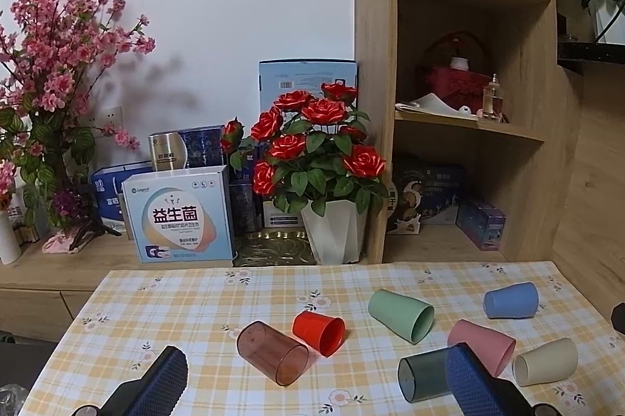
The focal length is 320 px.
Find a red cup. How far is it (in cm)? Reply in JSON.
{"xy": [319, 333], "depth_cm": 47.8}
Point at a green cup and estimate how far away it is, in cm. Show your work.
Location: (400, 315)
Endpoints: (390, 330), (410, 297)
Span in the image = sqrt((410 - 390)^2 + (330 - 297)^2) = 39 px
True span: about 6.6 cm
Distance = focal length * true span / span in the image = 320 * 6.6 / 39 = 54.2 cm
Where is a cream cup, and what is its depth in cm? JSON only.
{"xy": [545, 361], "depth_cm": 39.2}
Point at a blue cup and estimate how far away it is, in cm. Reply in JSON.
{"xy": [511, 299], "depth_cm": 54.2}
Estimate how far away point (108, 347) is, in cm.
49.0
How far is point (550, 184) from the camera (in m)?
0.663
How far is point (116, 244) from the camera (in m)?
0.918
